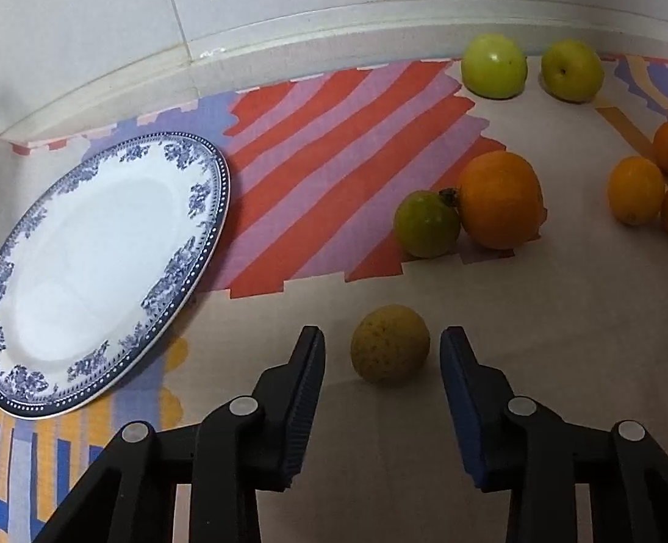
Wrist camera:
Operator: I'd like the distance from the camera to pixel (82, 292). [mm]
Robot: Roughly 182 millimeters.
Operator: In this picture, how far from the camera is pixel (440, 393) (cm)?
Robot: 12.3 centimeters from the camera.
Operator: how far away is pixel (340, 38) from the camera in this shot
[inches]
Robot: Depth: 9.7 inches.
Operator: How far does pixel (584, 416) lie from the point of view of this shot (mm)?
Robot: Close to 104 millimeters.
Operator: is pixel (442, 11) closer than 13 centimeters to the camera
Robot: no
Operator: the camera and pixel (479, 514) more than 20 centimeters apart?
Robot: no
